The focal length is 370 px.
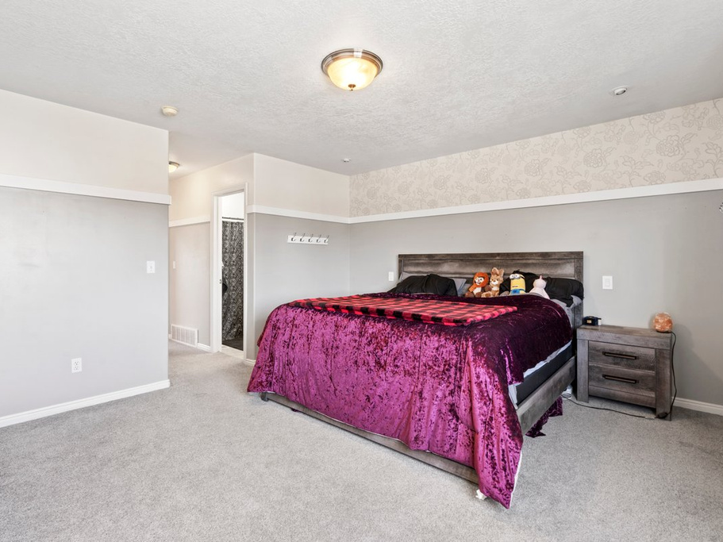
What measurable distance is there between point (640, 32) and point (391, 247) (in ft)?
10.6

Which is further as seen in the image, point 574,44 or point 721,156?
point 721,156

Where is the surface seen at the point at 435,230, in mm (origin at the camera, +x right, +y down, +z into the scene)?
(888, -488, 4514)

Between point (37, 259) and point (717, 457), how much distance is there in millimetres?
4809

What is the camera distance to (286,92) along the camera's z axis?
2.77 m

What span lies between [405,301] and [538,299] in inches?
43.2

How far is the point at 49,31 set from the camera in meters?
2.04

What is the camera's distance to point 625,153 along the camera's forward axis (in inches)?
128

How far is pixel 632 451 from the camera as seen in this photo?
232 cm

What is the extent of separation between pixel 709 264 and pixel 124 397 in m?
4.95

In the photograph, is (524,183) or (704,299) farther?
(524,183)

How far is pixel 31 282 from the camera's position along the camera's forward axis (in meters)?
2.84

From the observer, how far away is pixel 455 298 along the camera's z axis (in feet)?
11.8

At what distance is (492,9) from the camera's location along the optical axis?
1.86 metres

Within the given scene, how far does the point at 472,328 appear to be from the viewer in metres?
2.19

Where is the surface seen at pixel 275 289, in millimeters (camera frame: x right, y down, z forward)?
(-1027, 218, 4477)

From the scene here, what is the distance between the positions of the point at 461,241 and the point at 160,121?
10.6 feet

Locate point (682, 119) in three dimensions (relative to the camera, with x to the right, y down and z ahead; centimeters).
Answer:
(256, -121, 301)

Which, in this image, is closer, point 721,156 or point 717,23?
point 717,23

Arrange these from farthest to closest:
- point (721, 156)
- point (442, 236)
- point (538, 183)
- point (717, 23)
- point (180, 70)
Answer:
point (442, 236) → point (538, 183) → point (721, 156) → point (180, 70) → point (717, 23)

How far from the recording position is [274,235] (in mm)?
4457

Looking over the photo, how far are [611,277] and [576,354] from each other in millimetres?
789

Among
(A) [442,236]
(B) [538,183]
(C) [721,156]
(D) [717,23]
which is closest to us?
(D) [717,23]
